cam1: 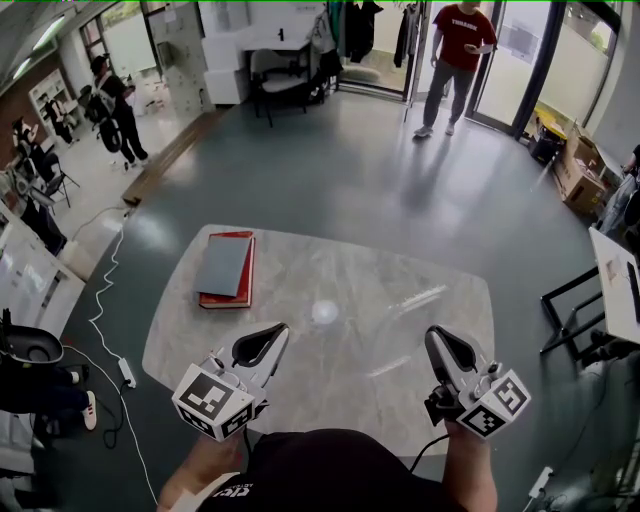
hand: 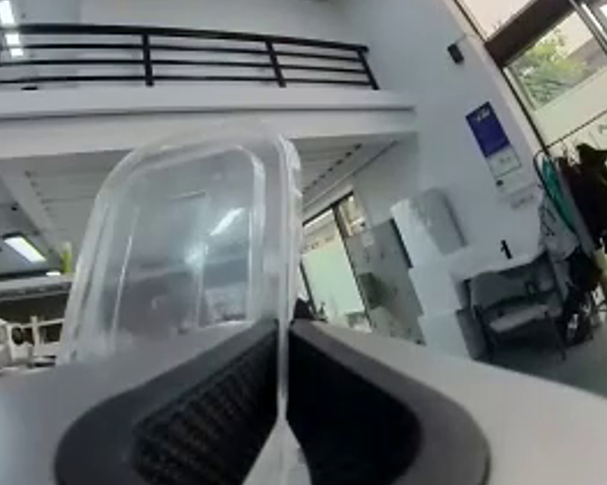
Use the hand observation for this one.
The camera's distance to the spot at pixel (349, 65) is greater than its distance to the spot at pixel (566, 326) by 1.24 m.
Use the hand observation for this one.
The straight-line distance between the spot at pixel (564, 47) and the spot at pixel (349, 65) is 2.23 m.
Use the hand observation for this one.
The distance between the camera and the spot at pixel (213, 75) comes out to 2.79 m.
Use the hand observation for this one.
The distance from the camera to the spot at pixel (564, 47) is 2.22 m.
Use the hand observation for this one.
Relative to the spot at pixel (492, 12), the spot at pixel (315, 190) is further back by 2.55 m.
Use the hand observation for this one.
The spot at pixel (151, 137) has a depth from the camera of 2.18 m.
